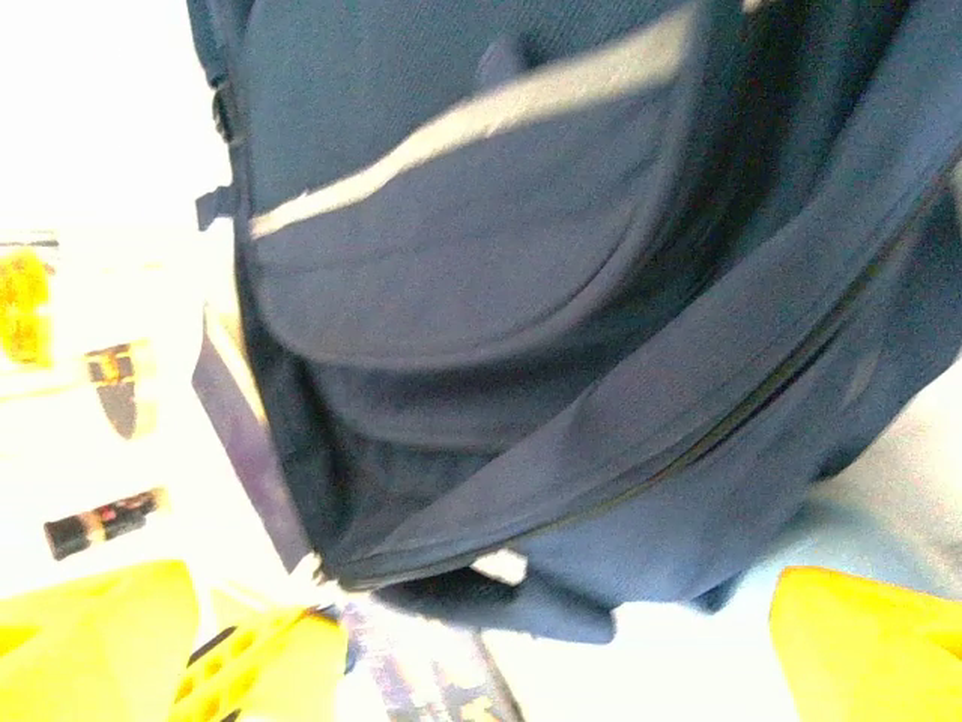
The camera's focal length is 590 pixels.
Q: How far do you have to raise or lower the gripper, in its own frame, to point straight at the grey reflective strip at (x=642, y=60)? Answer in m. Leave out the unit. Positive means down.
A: -0.078
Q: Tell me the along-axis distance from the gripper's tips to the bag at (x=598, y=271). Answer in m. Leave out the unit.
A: 0.058
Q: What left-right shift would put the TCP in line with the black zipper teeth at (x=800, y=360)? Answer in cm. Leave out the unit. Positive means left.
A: -5.5
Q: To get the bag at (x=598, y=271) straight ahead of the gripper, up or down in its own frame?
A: up
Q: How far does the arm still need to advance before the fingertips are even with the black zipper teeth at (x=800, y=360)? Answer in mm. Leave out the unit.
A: 25
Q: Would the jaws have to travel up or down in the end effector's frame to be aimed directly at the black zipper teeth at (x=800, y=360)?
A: up
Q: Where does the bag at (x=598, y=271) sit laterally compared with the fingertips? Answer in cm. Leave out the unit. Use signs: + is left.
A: -2.5
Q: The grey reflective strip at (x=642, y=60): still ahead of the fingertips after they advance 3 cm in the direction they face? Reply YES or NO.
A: YES
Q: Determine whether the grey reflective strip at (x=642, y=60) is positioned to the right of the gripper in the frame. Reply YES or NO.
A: YES
